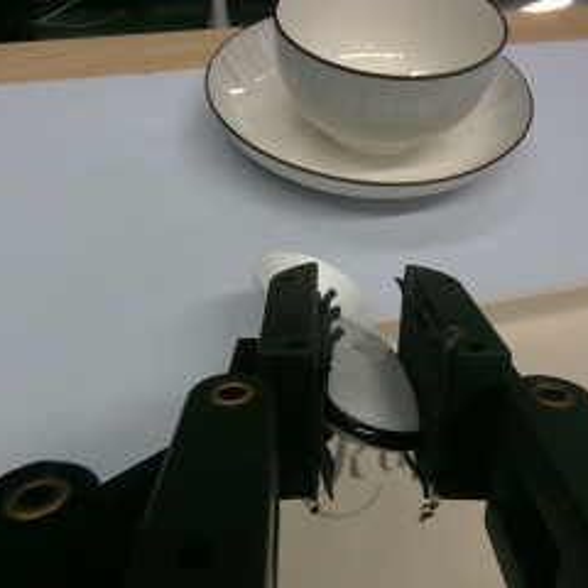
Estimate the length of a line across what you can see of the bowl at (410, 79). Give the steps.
Physical span ≈ 9.6 cm
Opposite edges: (282, 77), (491, 77)
Apparent span = 491 - 282 = 209 px
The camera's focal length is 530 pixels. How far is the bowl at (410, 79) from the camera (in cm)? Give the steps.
Depth = focal length * physical span / apparent span = 530 * 9.6 / 209 = 24.3 cm
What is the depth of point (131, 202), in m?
0.27
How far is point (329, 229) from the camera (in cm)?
26.7
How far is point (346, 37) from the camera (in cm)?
30.0
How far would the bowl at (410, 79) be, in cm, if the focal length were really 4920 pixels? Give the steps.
Depth = focal length * physical span / apparent span = 4920 * 9.6 / 209 = 226.0 cm
